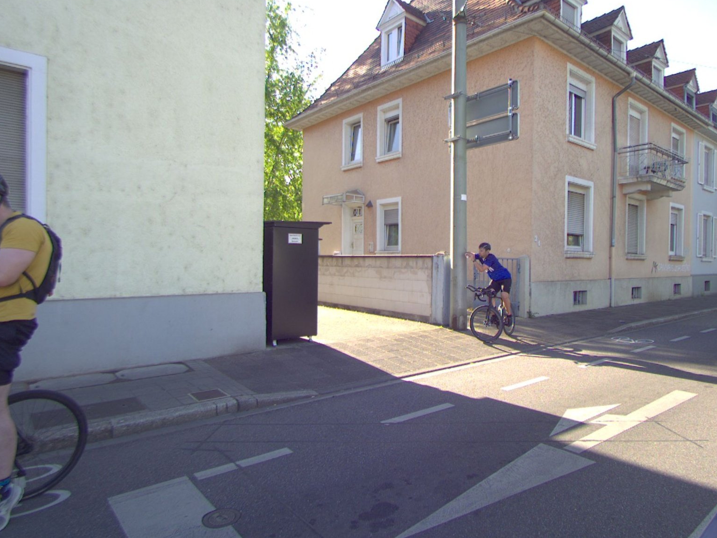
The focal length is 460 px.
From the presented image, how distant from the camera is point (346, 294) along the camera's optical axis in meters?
12.7

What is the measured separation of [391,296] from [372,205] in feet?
21.7

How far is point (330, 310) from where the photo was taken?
12.0 meters

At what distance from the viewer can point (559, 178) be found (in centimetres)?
1265

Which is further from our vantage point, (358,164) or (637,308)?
(358,164)

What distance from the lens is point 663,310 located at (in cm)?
1340

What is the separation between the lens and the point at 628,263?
50.8ft

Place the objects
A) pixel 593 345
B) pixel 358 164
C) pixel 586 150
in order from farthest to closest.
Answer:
pixel 358 164
pixel 586 150
pixel 593 345

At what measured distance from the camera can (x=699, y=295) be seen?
19.1 metres

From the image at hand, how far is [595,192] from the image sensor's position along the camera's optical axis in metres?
13.9

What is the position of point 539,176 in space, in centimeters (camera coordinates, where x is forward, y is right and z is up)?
(1200, 478, 234)

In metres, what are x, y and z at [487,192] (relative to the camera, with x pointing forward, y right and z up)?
(13.04, 3.69, 2.09)

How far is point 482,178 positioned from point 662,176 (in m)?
6.50

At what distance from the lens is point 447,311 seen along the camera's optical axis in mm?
9889

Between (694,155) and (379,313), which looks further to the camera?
(694,155)

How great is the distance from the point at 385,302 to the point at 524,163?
516 centimetres

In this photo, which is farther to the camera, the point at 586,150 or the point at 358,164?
the point at 358,164

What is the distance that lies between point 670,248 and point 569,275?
8041 mm

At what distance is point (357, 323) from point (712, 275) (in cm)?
2008

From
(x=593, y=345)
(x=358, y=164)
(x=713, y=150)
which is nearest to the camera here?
(x=593, y=345)

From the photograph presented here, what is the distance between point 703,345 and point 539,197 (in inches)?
204

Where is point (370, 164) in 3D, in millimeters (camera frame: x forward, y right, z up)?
(17182, 452, 3769)

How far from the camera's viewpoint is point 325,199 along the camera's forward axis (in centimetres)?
1970
